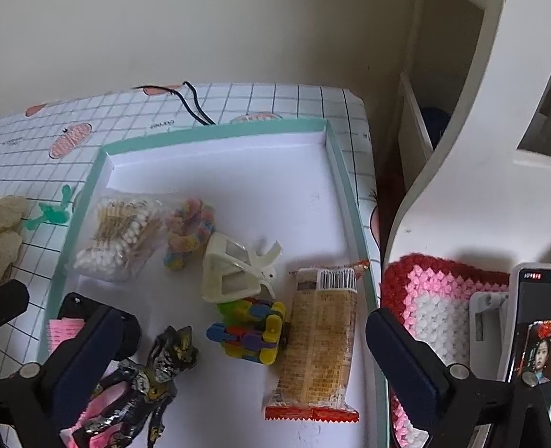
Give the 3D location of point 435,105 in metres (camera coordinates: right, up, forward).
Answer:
(0.249, 0.177, 0.375)

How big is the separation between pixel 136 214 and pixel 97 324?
5.58 inches

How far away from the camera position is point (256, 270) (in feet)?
0.555

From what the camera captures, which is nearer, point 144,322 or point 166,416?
point 166,416

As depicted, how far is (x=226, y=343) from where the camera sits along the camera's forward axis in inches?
6.06

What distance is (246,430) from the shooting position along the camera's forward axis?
14.9cm

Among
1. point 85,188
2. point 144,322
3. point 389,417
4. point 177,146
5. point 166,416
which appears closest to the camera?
point 389,417

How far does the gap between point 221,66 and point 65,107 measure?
0.270m

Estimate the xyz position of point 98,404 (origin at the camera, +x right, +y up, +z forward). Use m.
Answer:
(-0.099, -0.106, 0.124)

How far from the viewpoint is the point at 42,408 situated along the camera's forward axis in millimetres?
45

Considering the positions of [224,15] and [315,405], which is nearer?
[315,405]

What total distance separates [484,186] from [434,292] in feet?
0.304

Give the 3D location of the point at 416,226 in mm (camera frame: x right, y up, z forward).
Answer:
(104, -2, 199)

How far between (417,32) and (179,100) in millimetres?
334

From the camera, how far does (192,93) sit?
34.7cm

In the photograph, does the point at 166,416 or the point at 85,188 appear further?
the point at 85,188

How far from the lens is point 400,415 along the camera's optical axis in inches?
5.89

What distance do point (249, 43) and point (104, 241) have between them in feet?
1.135

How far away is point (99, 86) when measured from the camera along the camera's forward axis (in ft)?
1.446

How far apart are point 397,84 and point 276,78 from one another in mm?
190

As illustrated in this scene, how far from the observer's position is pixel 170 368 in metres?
0.148

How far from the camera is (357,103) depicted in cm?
32.6

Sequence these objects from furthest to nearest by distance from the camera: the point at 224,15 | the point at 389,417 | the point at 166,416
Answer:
the point at 224,15, the point at 166,416, the point at 389,417
